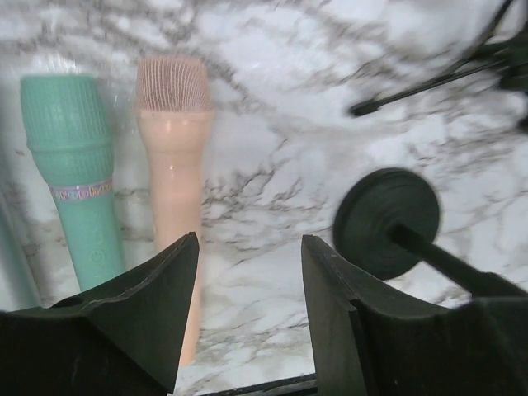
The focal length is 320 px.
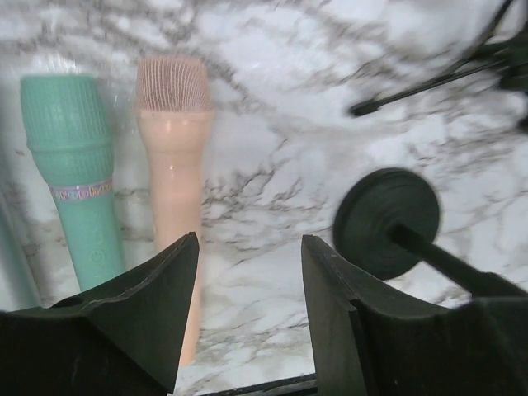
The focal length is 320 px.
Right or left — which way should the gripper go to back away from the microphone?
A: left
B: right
B: right
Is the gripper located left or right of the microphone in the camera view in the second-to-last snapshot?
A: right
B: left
A: right
